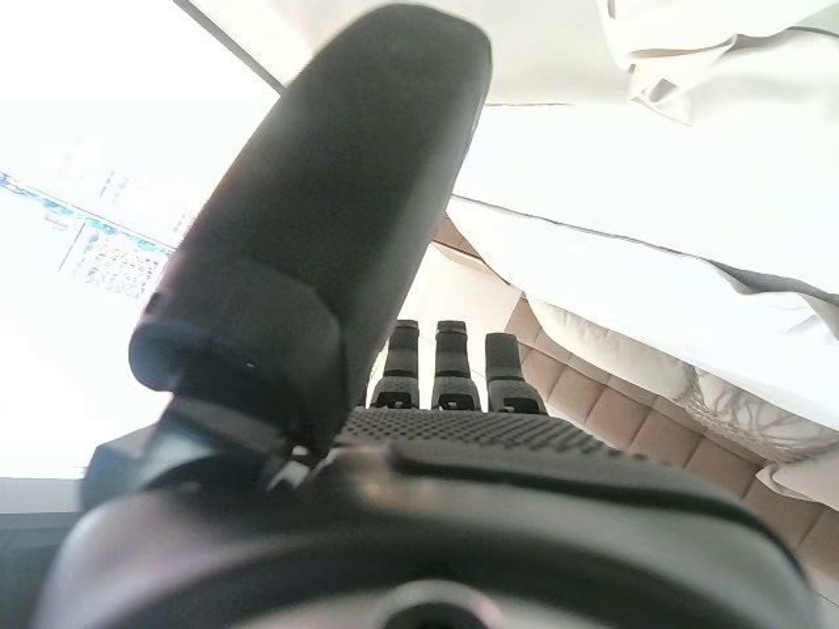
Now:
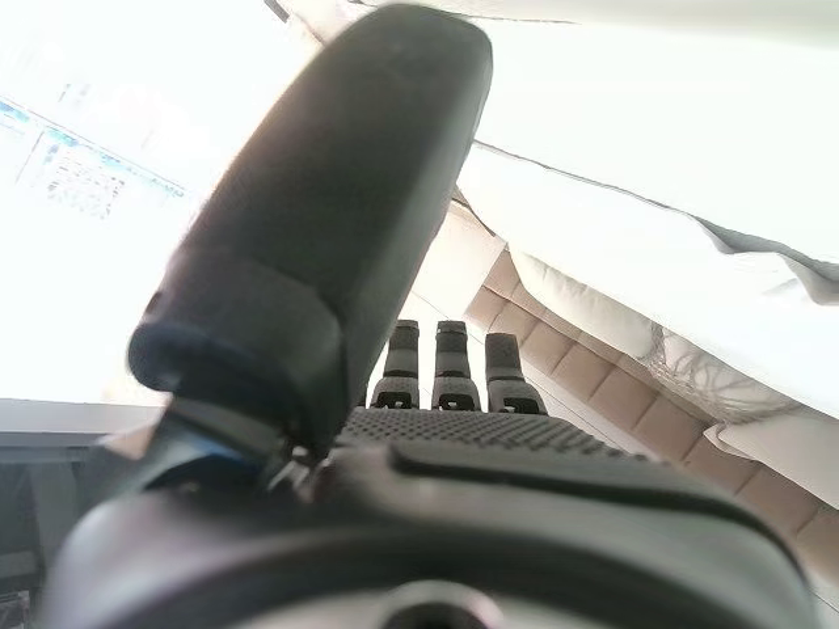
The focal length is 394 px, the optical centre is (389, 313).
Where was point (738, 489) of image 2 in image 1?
[803, 535]
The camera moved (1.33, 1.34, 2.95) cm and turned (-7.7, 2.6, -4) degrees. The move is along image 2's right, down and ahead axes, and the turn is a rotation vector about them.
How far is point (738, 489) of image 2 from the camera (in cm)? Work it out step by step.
In image 1: (803, 535)
Lens distortion: small
With the camera's turn undone = (803, 535) rotated by (7.7, -2.6, 4) degrees = (730, 486)
Shift in x = 730 − 738 = -8 px, too small to triangulate
Depth by eye ≈ 156.3 cm
